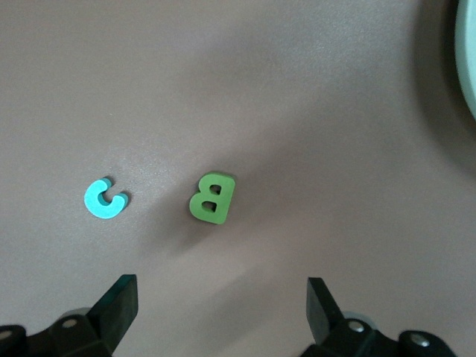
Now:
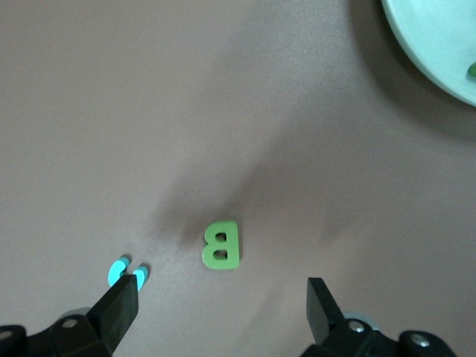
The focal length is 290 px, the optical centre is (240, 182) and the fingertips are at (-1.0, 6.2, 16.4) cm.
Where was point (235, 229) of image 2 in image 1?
[232, 187]
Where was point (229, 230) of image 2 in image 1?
[226, 185]
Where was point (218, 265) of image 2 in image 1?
[203, 216]
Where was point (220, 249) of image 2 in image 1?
[210, 200]
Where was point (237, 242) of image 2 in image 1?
[230, 200]
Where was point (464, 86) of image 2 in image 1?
out of view
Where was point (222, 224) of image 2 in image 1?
[220, 177]
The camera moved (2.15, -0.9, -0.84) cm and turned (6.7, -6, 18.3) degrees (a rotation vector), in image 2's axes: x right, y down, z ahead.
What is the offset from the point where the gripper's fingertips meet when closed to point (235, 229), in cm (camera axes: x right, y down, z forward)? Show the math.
In image 1: (232, 187)
Lens distortion: small
With the camera's turn undone = (232, 187) rotated by (-6.7, 6, -18.3) degrees = (269, 218)
Disparity in x = 269 − 235 = 34 px
Pixels from centre = 269 − 240 = 29 px
Depth = (focal length × move right − pixels from centre × move ahead) ÷ disparity = (290 × 2.15 − 29 × (-0.84)) ÷ 34 = (623.5 − (-24.36)) ÷ 34 = 647.86 ÷ 34 = 19.1 cm
Right of the camera = (x − centre x) × depth ÷ focal length = (235 − 240) × 19.1 ÷ 290 = -0.3 cm
Down from the camera = (y − centre y) × depth ÷ focal length = (229 − 182) × 19.1 ÷ 290 = 3.1 cm
Offset = (right, down, depth) − fingertips = (-0.3, 3.1, 19.1) − (-1.0, 6.2, 16.4) = (0.7, -3.1, 2.7) cm
Between the fingers? no
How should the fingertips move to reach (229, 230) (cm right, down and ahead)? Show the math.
In image 1: (226, 185)
Lens distortion: small
With the camera's turn undone = (226, 185) rotated by (-6.7, 6, -18.3) degrees = (263, 218)
Disparity in x = 263 − 229 = 34 px
Pixels from centre = 263 − 240 = 23 px
Depth = (focal length × move right − pixels from centre × move ahead) ÷ disparity = (290 × 2.15 − 23 × (-0.84)) ÷ 34 = (623.5 − (-19.32)) ÷ 34 = 642.82 ÷ 34 = 18.9 cm
Right of the camera = (x − centre x) × depth ÷ focal length = (229 − 240) × 18.9 ÷ 290 = -0.7 cm
Down from the camera = (y − centre y) × depth ÷ focal length = (230 − 182) × 18.9 ÷ 290 = 3.1 cm
Offset = (right, down, depth) − fingertips = (-0.7, 3.1, 18.9) − (-1.0, 6.2, 16.4) = (0.3, -3.1, 2.5) cm
Between the fingers? no
